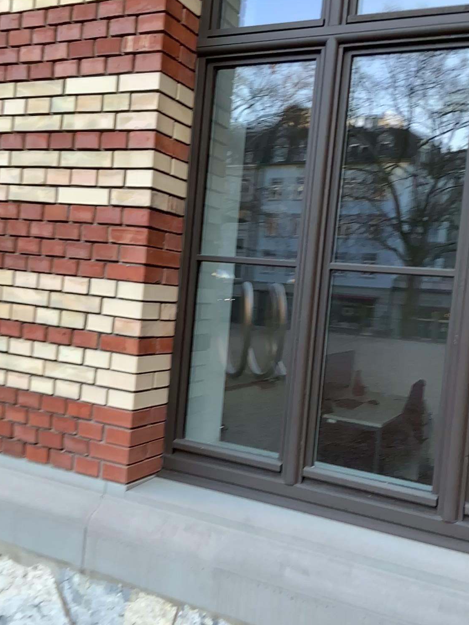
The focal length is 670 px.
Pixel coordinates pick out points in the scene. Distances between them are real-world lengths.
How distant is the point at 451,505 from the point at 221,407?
1318 millimetres

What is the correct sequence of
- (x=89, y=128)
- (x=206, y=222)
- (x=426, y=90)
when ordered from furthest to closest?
(x=426, y=90) → (x=206, y=222) → (x=89, y=128)

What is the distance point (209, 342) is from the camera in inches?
122

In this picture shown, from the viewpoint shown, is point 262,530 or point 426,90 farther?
point 426,90

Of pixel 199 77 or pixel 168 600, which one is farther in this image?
pixel 199 77

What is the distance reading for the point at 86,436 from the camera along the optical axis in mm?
2614

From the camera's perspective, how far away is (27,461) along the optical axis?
9.11ft

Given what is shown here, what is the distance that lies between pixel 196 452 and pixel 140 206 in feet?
3.30

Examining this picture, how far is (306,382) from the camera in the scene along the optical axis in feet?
8.00

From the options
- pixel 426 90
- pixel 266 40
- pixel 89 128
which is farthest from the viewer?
pixel 426 90

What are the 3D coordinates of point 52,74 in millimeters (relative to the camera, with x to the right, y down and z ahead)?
(-734, -957, 2703)

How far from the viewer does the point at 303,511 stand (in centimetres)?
233

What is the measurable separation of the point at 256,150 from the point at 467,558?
11.2 ft

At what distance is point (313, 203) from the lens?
246 cm

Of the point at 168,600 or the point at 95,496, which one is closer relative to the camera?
the point at 168,600

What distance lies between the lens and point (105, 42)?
2582mm

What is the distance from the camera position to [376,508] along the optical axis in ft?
7.55

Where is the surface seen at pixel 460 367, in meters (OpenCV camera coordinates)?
(0.75, 0.18, 2.20)

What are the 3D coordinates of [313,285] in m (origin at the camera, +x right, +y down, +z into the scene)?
(0.29, -0.10, 2.46)

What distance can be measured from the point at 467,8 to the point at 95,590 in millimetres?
2413

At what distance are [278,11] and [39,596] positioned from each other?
3.55 metres

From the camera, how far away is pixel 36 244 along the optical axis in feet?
8.98

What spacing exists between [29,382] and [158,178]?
3.25ft
